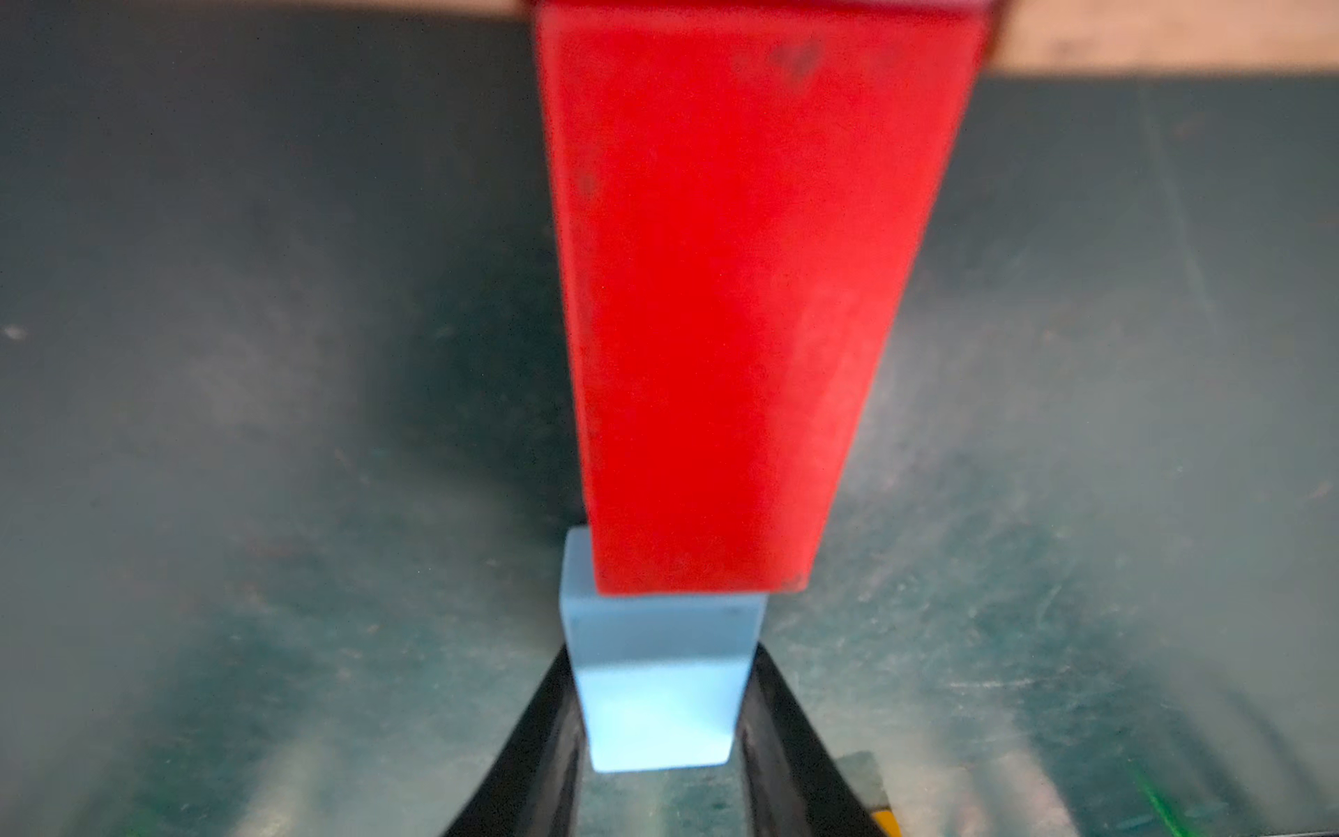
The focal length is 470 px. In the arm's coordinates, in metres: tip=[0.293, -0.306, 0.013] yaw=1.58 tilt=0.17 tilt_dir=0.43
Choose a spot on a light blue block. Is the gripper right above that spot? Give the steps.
Light blue block: at (656, 696)
Spot straight below the gripper: (665, 673)
Offset right in the image ≈ -0.002 m
Offset up in the image ≈ 0.012 m, ignoring height (the point only appears below the landing spot because of the viewpoint)
Image right, in the arm's axes = (cos(yaw), sin(yaw)) = (cos(1.58), sin(1.58)) = (-0.009, 1.000)
Image up, in the arm's axes = (-sin(yaw), cos(yaw)) = (-1.000, -0.009)
Move = offset right × image right + offset up × image up = -0.002 × (-0.009, 1.000) + 0.012 × (-1.000, -0.009) = (-0.012, -0.002) m
New position = tip + move = (0.293, -0.306) + (-0.012, -0.002) = (0.281, -0.308) m
Length of the move = √((-0.012)² + (-0.002)²) = 0.012 m
Lined up (within 0.02 m)? 0.012 < 0.02, so yes
